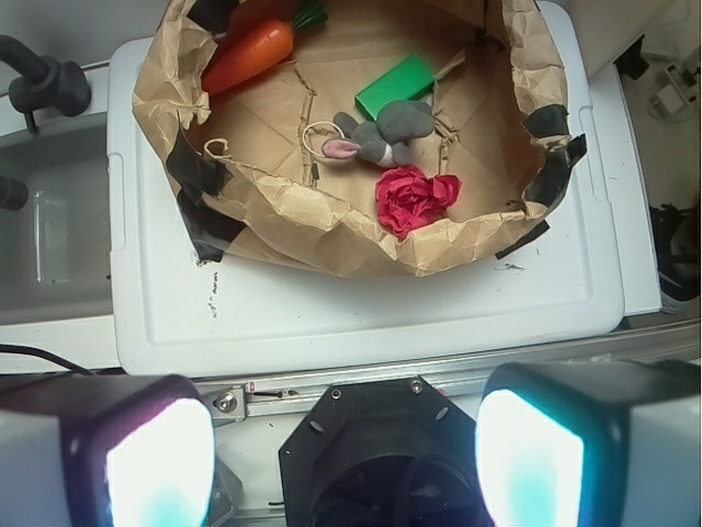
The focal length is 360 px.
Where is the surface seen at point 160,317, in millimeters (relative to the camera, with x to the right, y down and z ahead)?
(-140, 40, 289)

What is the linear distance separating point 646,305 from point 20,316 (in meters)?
0.535

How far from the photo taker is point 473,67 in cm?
28.9

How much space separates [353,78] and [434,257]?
0.188m

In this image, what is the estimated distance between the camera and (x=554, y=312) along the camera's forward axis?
0.282 metres

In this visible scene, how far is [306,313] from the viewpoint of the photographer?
0.939 ft

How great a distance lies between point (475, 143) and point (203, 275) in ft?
0.802

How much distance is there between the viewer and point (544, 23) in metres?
0.190

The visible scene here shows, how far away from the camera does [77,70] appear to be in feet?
0.968

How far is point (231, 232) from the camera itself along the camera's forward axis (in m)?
0.233

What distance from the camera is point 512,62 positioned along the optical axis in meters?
0.200

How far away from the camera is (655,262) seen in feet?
0.930

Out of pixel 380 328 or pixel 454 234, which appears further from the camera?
pixel 380 328

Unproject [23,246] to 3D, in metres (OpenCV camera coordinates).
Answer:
(-0.276, -0.020, 0.301)

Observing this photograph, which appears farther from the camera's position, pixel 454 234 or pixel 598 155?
pixel 598 155

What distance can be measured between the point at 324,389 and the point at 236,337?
0.080 meters

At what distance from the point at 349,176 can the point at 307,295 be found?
0.332ft

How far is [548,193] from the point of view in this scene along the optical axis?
193 mm

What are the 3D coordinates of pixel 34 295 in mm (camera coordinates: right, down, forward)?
(-260, 24, 296)

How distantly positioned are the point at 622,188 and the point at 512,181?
10.4 centimetres

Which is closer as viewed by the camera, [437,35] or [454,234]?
[454,234]
